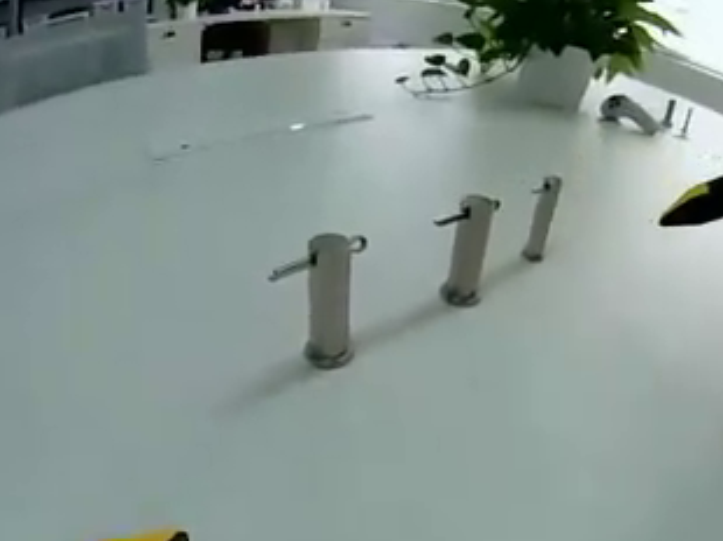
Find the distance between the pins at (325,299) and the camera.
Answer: Close to 8.9in.
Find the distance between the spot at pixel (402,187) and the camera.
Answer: Close to 17.5in.
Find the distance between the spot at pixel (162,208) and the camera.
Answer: Close to 15.5in.
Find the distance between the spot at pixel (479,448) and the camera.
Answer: Close to 8.0in.
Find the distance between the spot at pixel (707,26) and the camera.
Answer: Close to 69.3in.
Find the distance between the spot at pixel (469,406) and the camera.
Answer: Close to 8.9in.
